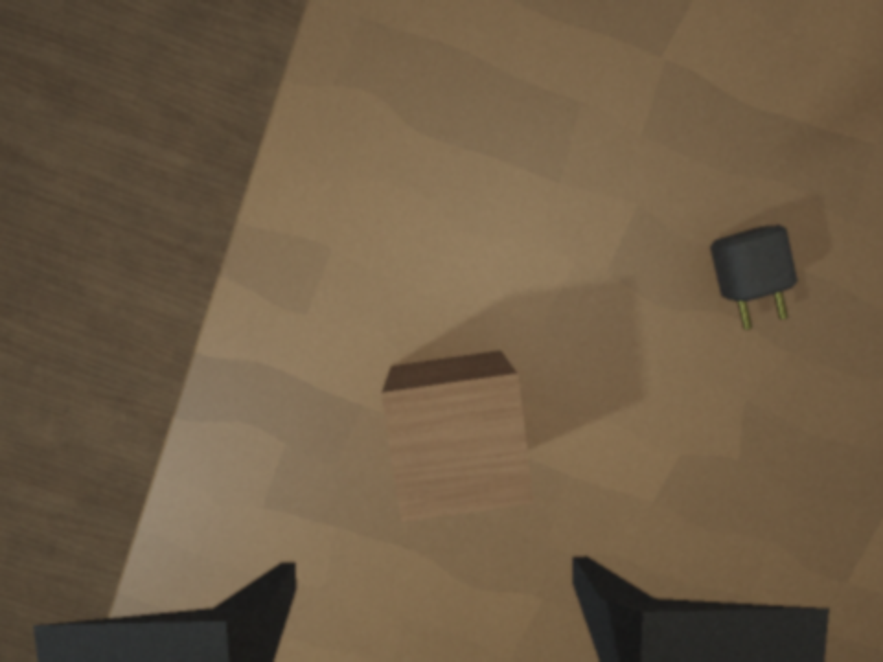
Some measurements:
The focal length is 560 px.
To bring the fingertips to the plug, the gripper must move 15.8 cm to the right, 7.2 cm up and 14.3 cm forward.
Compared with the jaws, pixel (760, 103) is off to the right.
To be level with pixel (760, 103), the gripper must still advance 17.0 cm.
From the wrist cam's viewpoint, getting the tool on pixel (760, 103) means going up.
